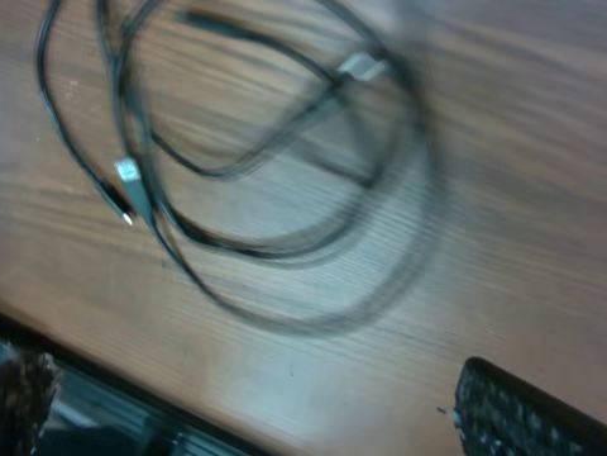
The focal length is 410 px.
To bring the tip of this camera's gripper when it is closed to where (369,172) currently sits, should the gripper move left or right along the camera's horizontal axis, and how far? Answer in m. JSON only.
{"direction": "right", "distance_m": 0.044}

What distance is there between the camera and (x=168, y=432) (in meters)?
0.38

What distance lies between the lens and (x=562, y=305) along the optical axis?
221mm

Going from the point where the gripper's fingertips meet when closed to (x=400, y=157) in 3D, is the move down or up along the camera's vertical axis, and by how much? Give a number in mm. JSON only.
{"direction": "up", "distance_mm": 68}

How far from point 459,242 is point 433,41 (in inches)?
3.87

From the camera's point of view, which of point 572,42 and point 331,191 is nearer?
point 572,42

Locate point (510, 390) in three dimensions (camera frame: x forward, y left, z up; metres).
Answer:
(0.080, -0.038, -0.030)

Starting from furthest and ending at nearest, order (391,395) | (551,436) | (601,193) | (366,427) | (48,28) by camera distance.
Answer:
(366,427) > (391,395) > (48,28) > (601,193) > (551,436)

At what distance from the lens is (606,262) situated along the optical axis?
204 millimetres

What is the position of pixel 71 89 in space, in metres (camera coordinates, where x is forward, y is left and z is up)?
(0.238, 0.143, 0.086)

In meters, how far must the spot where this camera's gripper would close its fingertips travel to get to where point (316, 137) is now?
0.14

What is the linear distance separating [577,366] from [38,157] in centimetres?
36.1

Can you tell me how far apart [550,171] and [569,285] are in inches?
2.44

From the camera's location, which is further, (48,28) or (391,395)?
(391,395)

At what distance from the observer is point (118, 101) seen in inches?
9.18

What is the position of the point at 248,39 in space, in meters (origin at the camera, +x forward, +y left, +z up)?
(0.196, 0.027, 0.091)

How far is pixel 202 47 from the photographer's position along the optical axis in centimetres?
20.4

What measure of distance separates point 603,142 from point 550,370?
0.428 ft

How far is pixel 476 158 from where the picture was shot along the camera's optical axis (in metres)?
0.20

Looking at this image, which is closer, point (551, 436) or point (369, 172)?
point (551, 436)

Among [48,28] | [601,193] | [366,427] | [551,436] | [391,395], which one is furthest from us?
[366,427]

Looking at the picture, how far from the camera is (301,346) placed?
29.1 centimetres

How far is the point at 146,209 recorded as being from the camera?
26.8 cm

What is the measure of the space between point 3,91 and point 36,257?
0.15 meters

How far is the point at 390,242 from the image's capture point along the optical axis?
0.23 meters

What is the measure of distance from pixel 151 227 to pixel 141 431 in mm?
235

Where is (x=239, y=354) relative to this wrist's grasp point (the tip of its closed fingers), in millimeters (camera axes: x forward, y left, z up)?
(221, 39, -63)
